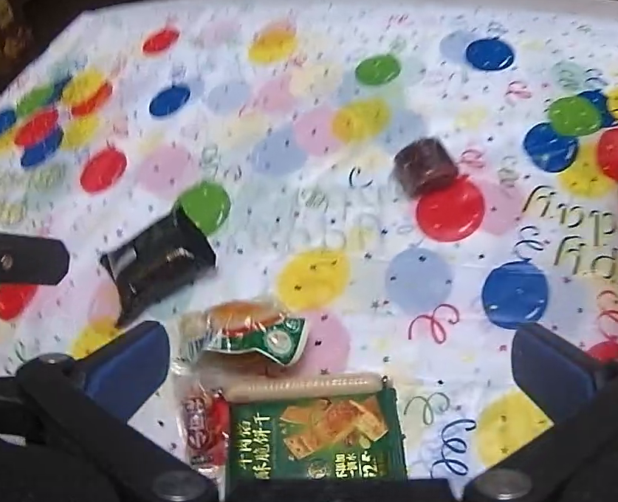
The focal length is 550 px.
[request] distance from camera to the spot at (479, 12)?
A) 30.7 inches
B) 11.3 inches
C) 18.7 inches
[reply] C)
[request] what is distance of the spot at (597, 215) to the camera
A) 12.4 inches
B) 7.8 inches
[reply] A)
[request] Find the distance between the spot at (558, 243) and the camera.
A) 5.9 inches
B) 2.9 inches
C) 12.2 inches
[reply] C)
[request] How far apart, point to point, are the spot at (490, 174) and the spot at (230, 261)?
A) 3.9 inches
B) 2.1 inches
C) 7.0 inches
[reply] C)
[request] Which would the camera see as farther away: the spot at (466, 21) or the spot at (230, 261)?
A) the spot at (230, 261)
B) the spot at (466, 21)
[reply] B)
[request] Would you say the spot at (106, 440) or the spot at (490, 174) is farther from the camera?
A) the spot at (490, 174)
B) the spot at (106, 440)
[reply] A)
[request] What is the Euclidean distance between the spot at (597, 215) and the spot at (479, 12)?
A) 19.6 inches
B) 10.3 inches
C) 37.2 inches
[reply] B)
